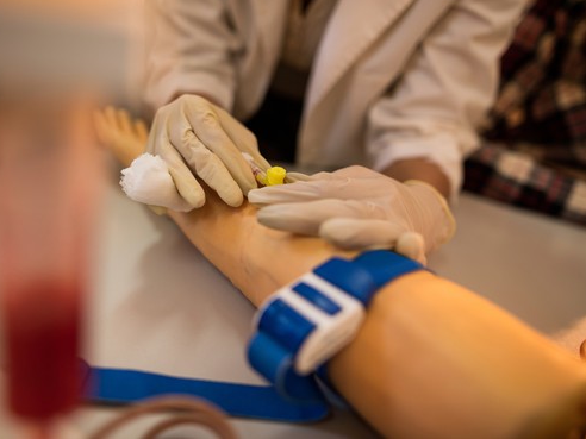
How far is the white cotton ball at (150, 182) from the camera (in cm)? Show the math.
Edge pixels: (147, 152), (178, 210)
Actual span ≈ 5.6 cm
Apparent span = √((178 - 147)² + (210 - 152)²) = 66 px
Focal length ≈ 470 px
Depth = focal length · actual span / apparent span = 470 · 5.6 / 66 = 39.9 cm
